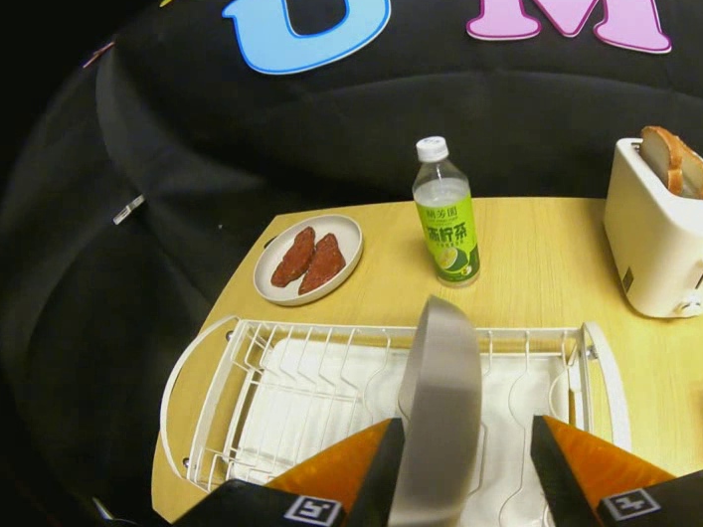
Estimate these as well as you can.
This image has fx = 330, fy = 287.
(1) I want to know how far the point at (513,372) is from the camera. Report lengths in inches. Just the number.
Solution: 11.0
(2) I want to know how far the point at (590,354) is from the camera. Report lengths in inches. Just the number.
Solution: 7.8
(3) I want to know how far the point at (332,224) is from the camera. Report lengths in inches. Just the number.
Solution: 23.2
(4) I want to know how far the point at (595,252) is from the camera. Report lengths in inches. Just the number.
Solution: 14.1
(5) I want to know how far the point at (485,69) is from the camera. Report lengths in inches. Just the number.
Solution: 15.6
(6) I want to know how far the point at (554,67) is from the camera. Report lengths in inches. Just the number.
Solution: 13.7
